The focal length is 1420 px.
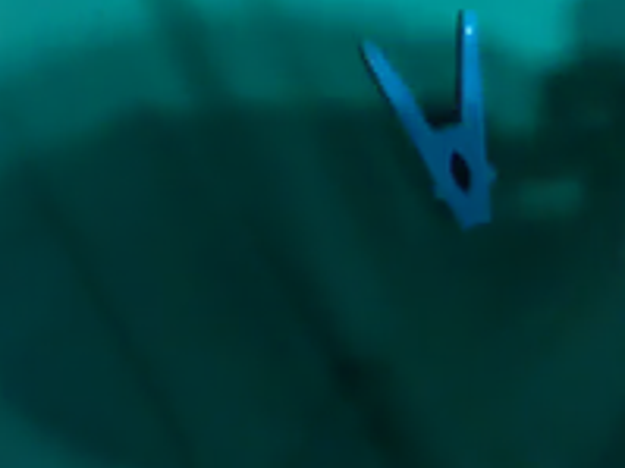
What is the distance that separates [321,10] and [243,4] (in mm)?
20

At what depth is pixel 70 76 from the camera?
1.235ft

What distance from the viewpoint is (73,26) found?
1.222ft

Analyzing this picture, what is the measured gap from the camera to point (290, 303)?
0.389m

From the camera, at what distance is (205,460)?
0.405m

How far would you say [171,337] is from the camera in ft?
1.295

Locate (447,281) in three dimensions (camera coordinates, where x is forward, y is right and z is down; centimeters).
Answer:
(38.5, 3.7, 1.3)

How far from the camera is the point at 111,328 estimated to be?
0.395 meters

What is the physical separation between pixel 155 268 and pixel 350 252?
54 millimetres

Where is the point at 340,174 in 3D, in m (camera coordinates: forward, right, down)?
(0.379, 0.008, -0.016)

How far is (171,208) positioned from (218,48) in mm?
46

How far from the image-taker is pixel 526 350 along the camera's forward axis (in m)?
0.389

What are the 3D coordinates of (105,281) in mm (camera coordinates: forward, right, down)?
(391, -57, 13)

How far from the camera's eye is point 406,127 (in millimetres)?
372

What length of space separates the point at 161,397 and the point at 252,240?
53 millimetres

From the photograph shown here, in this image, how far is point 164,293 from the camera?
0.391 meters
